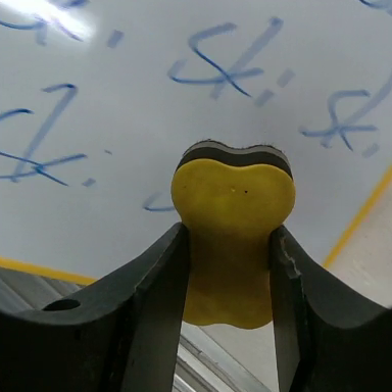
Check whether the spot at (x=112, y=193) lies at a greater depth than the eraser at (x=233, y=192).
=> Yes.
Out of the spot at (x=213, y=310) and the spot at (x=132, y=65), which one is the farther away?
=> The spot at (x=132, y=65).
How far does the camera sit from the spot at (x=25, y=149)? A rough figure will do. Say it as you would aloud.
=> Twenty centimetres.
